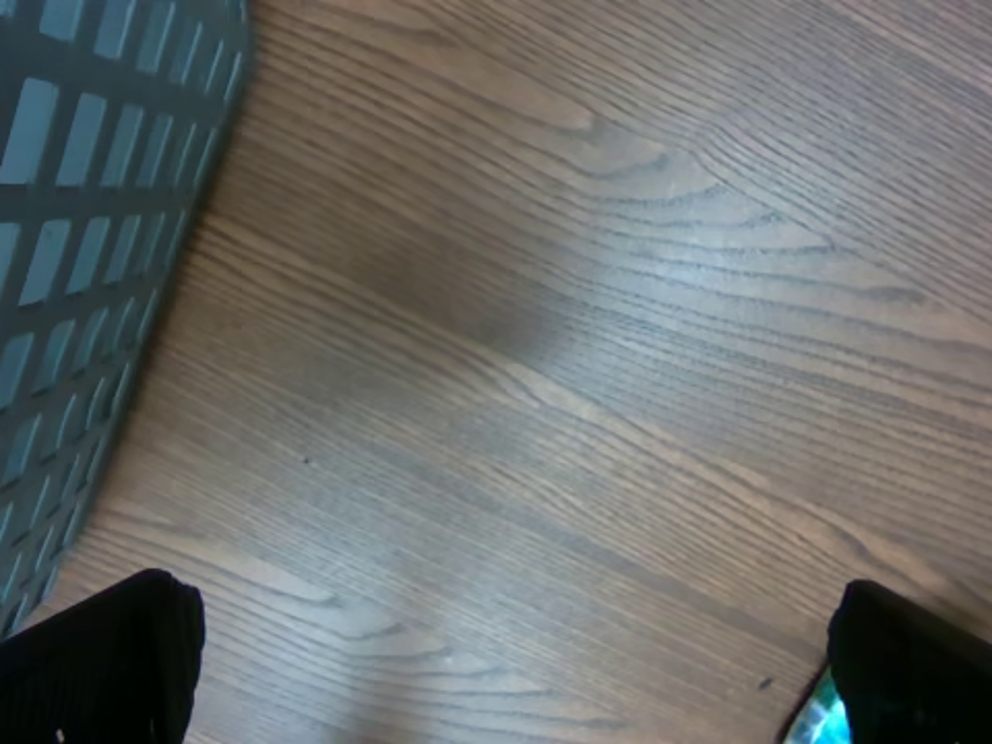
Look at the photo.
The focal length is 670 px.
In this image, is the grey basket at (40, 106) less than 7 cm from the tips of the fingers?
No
